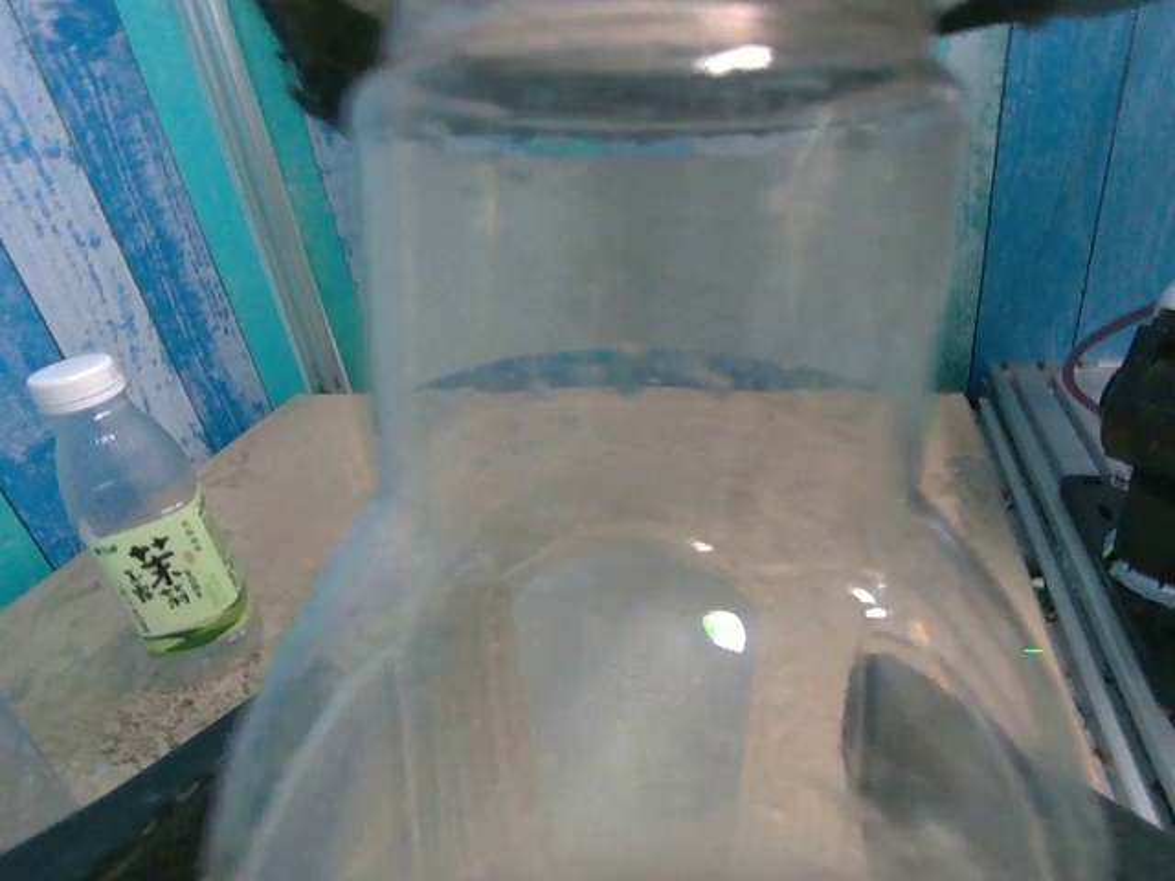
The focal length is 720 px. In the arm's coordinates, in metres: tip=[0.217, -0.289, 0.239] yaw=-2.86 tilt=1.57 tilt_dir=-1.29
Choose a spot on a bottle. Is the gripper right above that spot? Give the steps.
Bottle: pixel (136, 505)
Going straight down, the gripper lands: below the picture
Offset right in the picture ≈ -0.263 m
Offset up in the picture ≈ 0.250 m
Picture right, in the arm's axes = (cos(yaw), sin(yaw)) = (cos(-2.86), sin(-2.86)) = (-0.961, -0.278)
Picture up, in the arm's axes = (-sin(yaw), cos(yaw)) = (0.278, -0.961)
Move = offset right × picture right + offset up × picture up = -0.263 × (-0.961, -0.278) + 0.250 × (0.278, -0.961) = (0.322, -0.167) m
New position = tip + move = (0.217, -0.289) + (0.322, -0.167) = (0.539, -0.456) m
Length of the move = √(0.322² + (-0.167)²) = 0.363 m
Lined up (within 0.02 m)? 0.363 ≥ 0.02, so no
